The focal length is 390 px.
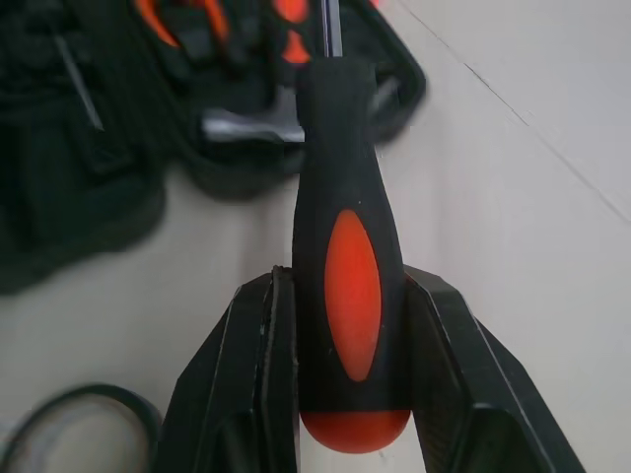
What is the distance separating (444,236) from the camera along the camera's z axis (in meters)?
0.21

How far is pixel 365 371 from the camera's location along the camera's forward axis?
7.3 centimetres

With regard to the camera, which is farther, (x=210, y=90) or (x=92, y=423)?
(x=210, y=90)

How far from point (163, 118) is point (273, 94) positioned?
5.8 cm

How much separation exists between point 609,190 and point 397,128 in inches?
5.62

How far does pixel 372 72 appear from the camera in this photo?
0.302 feet

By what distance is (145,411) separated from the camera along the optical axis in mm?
147

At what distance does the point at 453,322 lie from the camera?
2.65 inches

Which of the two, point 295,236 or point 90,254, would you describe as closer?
point 295,236

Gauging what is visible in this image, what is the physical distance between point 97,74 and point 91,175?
65 millimetres

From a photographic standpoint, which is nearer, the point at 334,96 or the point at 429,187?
the point at 334,96

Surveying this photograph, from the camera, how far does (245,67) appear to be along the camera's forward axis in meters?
0.22

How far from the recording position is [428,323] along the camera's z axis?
70 millimetres

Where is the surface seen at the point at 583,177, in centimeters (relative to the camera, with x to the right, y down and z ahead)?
(16.9, -3.7, 24.1)

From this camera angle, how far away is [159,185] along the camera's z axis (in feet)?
0.60

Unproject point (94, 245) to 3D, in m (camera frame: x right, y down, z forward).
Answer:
(-0.097, 0.004, 0.170)

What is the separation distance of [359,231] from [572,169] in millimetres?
229

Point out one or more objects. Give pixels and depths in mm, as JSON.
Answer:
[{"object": "handle", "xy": [349, 246], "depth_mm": 77}]
